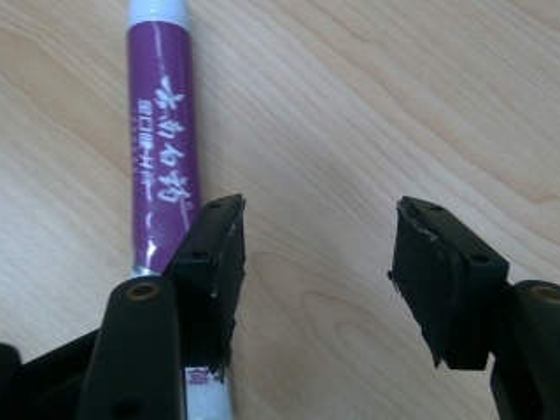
### Tell me if point x=422, y=142 is farther away than point x=188, y=79.
yes

### Measure the straight-line distance from point x=69, y=314 to point x=188, y=79. No need to be exact.
~11cm

### distance from point x=422, y=142 to point x=366, y=107? No need to be exact.
~4cm

### Where along the depth axis is point x=69, y=314, counting from the camera? No need to be exact.
~16cm

